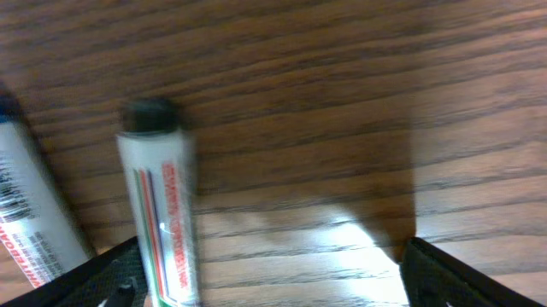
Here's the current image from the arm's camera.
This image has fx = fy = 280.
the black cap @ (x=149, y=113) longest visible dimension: 17 millimetres.
